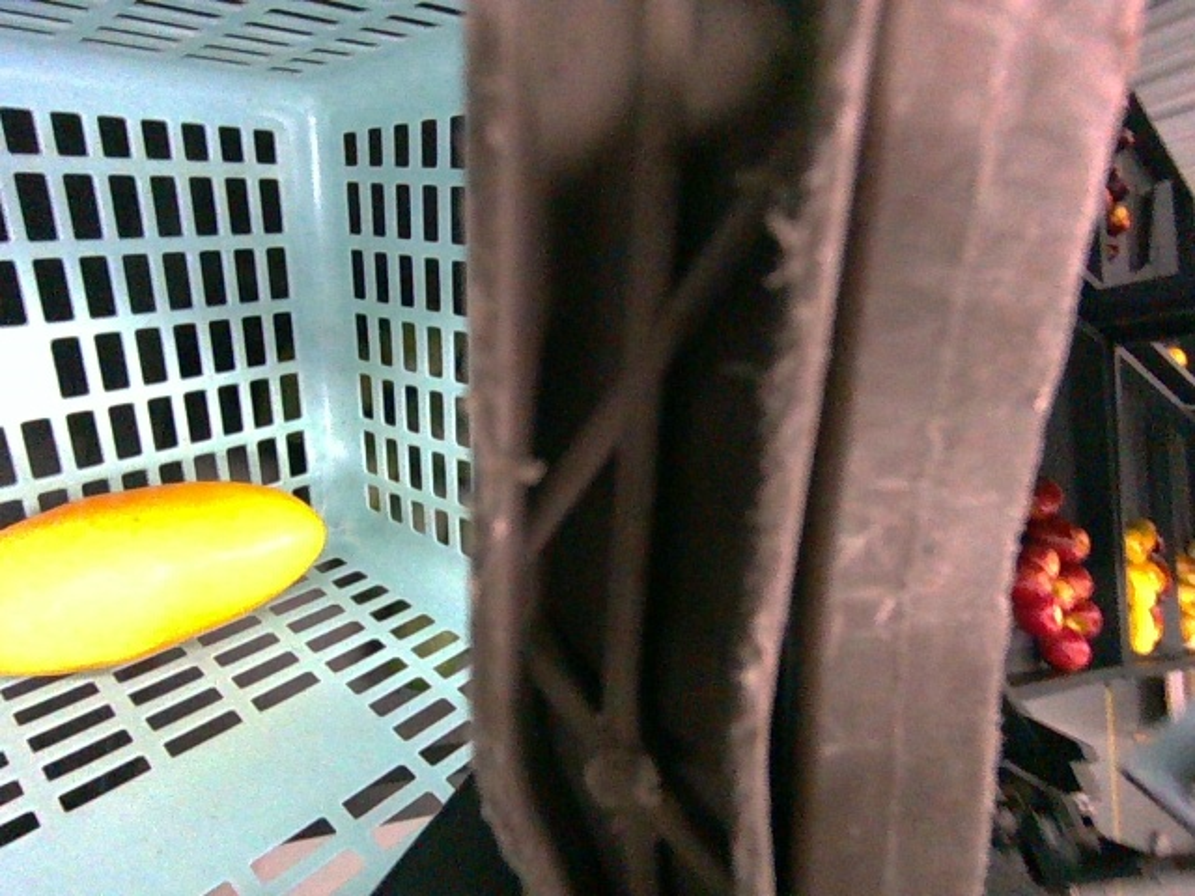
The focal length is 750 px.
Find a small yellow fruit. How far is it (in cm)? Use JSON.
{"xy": [109, 577], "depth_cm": 24.2}
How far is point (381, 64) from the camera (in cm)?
25.6
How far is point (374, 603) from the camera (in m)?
0.32
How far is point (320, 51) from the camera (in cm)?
24.5
